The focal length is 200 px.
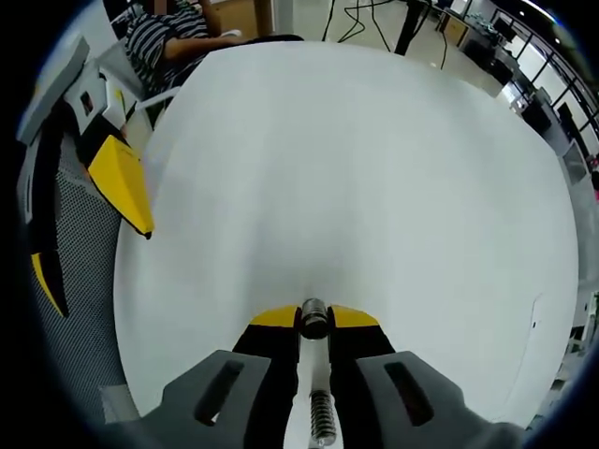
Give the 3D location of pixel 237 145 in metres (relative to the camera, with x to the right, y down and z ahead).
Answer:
(-0.067, -0.073, 0.173)

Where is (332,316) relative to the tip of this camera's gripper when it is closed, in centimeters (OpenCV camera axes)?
(0.9, -1.4, -3.6)

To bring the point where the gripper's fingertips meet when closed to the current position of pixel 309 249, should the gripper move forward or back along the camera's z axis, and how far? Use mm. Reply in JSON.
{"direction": "forward", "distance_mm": 21}

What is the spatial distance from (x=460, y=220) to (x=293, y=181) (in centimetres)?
16.9

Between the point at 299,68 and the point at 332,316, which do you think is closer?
the point at 332,316

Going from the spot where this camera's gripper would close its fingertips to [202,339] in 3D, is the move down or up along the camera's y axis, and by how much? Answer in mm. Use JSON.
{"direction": "down", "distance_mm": 35}

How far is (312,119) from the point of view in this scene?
0.183 meters

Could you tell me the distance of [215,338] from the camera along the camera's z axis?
12.5cm

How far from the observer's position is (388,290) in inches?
5.44

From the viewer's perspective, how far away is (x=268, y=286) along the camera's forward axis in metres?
0.139

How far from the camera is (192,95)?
0.201m

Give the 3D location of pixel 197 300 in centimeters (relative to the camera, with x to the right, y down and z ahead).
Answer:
(-8.8, 6.5, 13.3)

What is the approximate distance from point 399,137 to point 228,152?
173 mm

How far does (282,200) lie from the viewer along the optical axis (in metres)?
0.158

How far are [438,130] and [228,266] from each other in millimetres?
271

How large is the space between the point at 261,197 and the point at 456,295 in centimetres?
19.6

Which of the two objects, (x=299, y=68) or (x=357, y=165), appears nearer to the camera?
(x=357, y=165)

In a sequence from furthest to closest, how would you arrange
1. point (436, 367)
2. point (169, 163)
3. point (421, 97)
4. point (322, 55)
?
point (322, 55)
point (421, 97)
point (169, 163)
point (436, 367)

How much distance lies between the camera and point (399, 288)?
0.138 meters

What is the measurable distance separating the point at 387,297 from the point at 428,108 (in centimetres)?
24.0

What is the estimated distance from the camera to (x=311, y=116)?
7.25 inches

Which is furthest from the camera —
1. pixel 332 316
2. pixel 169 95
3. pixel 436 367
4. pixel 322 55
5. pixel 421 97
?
pixel 169 95

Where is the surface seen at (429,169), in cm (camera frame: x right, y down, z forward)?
(12.4, -5.2, 17.0)

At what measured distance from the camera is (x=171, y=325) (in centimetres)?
12.5

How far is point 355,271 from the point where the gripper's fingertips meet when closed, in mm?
43

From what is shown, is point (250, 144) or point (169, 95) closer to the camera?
point (250, 144)

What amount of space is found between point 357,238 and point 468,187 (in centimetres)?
15.2
